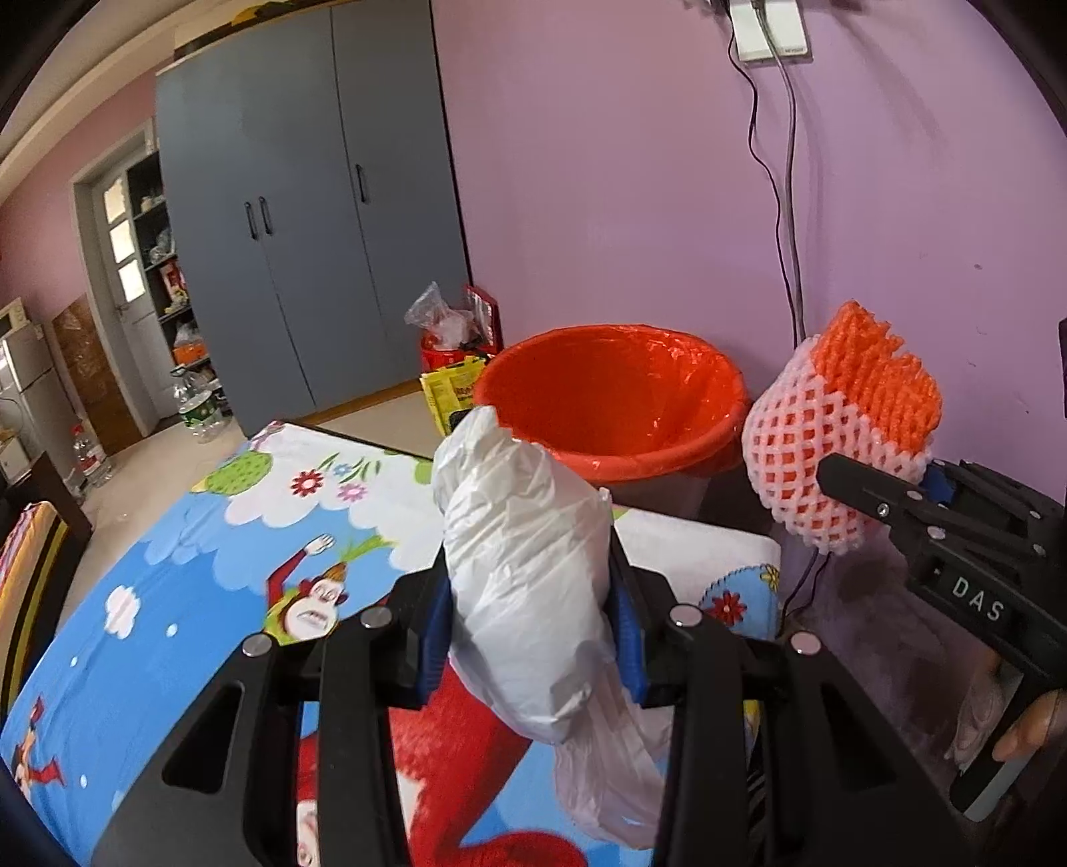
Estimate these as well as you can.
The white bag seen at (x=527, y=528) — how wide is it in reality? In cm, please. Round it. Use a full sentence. Width-wise, the white bag seen at (x=527, y=528) comes in at 4 cm.
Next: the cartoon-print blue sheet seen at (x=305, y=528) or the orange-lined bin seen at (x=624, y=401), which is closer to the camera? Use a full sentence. Of the cartoon-print blue sheet seen at (x=305, y=528) and the orange-lined bin seen at (x=624, y=401), the camera is closer to the cartoon-print blue sheet.
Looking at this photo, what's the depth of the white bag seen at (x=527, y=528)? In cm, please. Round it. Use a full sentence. The white bag seen at (x=527, y=528) is at a depth of 9 cm.
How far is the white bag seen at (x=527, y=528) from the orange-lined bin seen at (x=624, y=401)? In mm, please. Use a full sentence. The direct distance between the white bag seen at (x=527, y=528) and the orange-lined bin seen at (x=624, y=401) works out to 449 mm.
